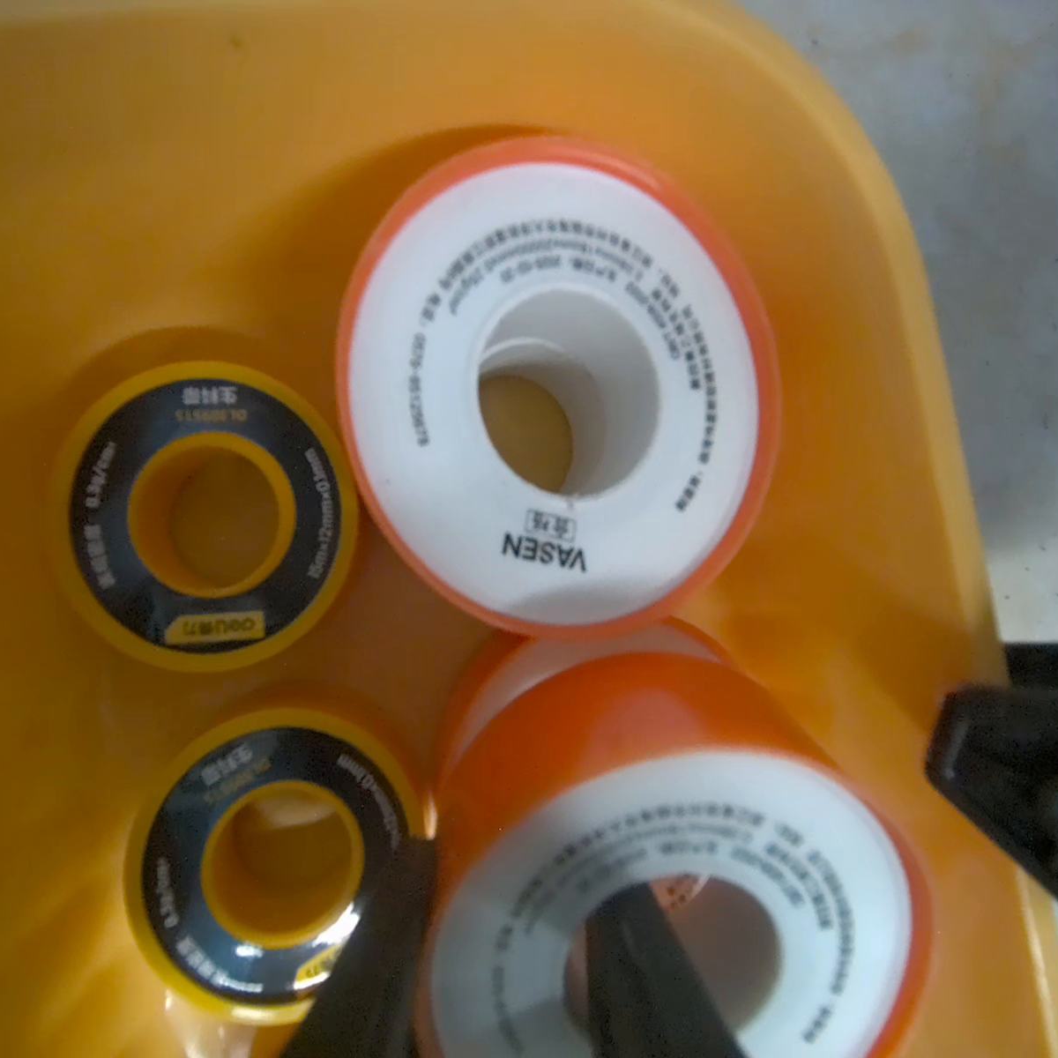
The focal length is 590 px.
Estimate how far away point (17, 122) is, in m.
0.08
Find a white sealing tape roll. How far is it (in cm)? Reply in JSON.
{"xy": [544, 270], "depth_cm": 9.1}
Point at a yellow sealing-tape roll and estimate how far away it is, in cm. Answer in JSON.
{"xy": [197, 592], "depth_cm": 11.1}
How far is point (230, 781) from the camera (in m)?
0.11
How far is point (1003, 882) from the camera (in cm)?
8.8
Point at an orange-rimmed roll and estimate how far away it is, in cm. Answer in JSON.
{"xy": [644, 773], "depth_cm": 6.8}
